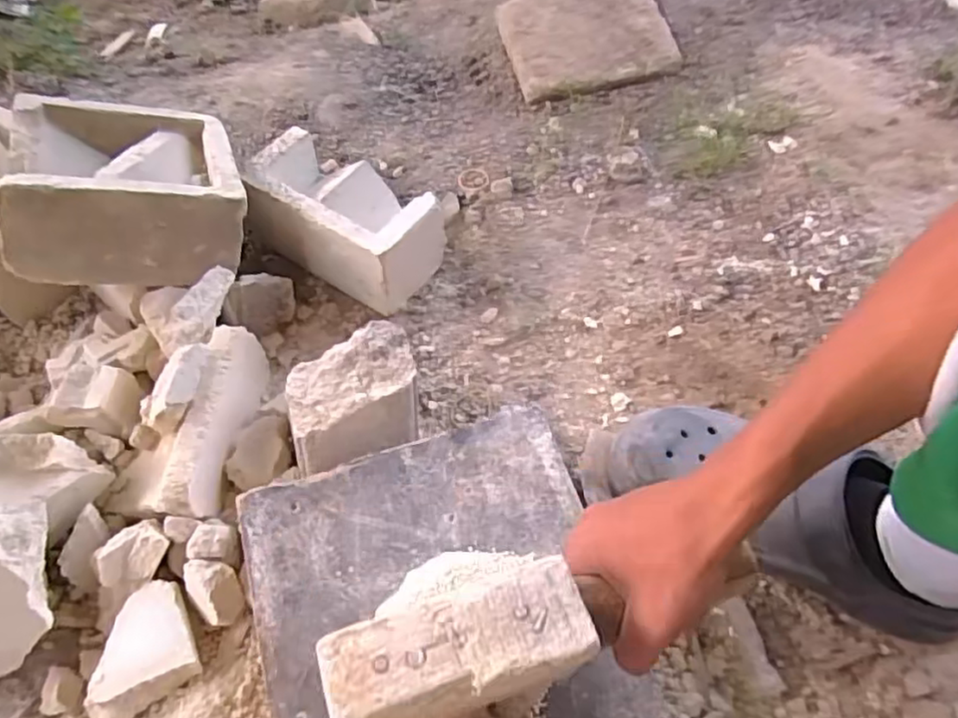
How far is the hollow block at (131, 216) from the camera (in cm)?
65.7
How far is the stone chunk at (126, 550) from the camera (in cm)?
50.6
